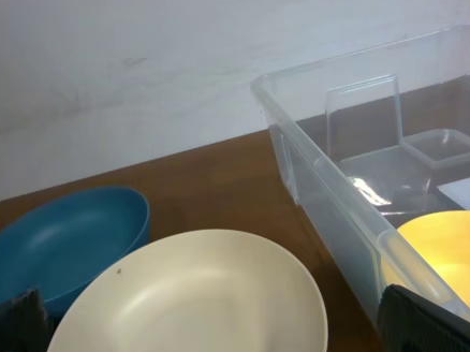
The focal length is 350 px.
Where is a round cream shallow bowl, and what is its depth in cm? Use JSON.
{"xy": [205, 307], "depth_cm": 31.2}
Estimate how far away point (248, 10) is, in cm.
53.1
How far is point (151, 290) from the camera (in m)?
0.324
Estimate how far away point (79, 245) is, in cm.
44.5
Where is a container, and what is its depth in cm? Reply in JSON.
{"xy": [414, 119], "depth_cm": 46.5}
